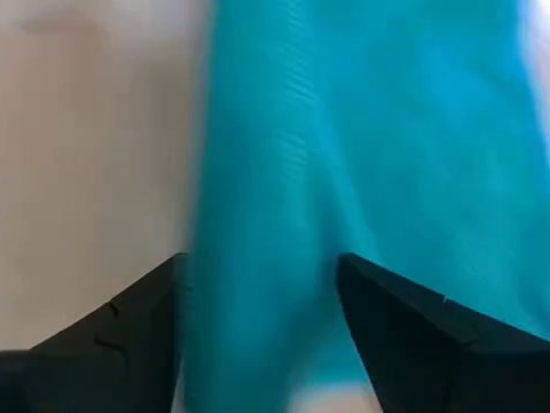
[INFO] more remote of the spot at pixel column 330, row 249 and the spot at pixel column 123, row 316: The spot at pixel column 330, row 249
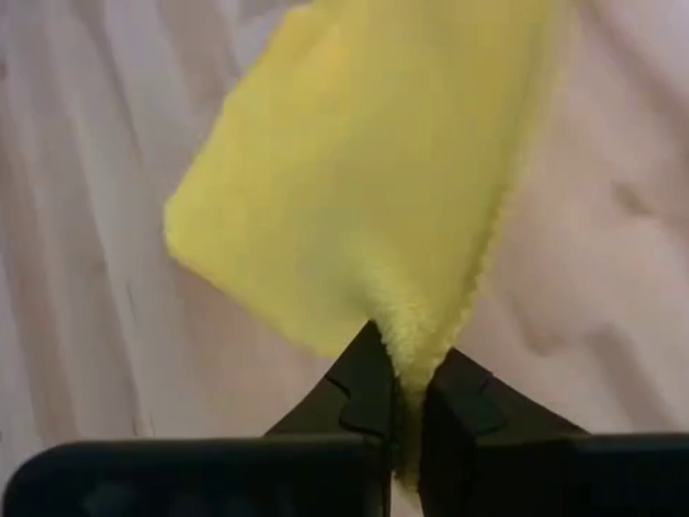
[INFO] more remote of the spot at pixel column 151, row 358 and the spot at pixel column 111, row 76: The spot at pixel column 111, row 76
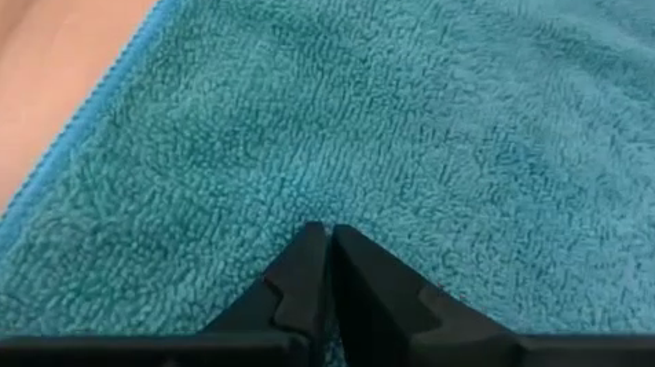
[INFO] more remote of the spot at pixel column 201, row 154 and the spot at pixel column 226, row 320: The spot at pixel column 201, row 154
